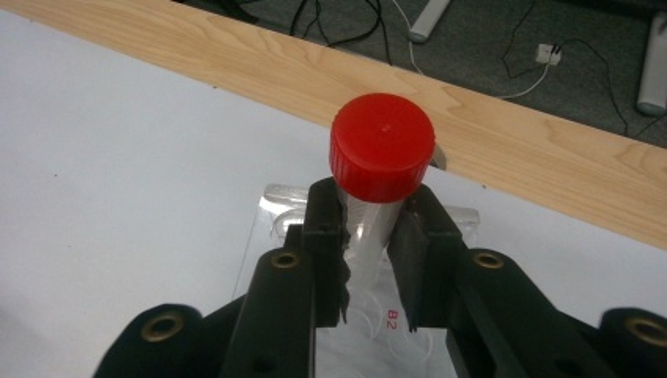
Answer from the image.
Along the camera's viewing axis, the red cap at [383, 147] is 5.5 cm out.
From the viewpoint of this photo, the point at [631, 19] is 125.2 cm away.
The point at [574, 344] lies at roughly 4.9 cm from the camera.
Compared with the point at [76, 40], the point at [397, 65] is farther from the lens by 87.4 cm.
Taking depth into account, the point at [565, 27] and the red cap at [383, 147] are 156.4 cm apart.
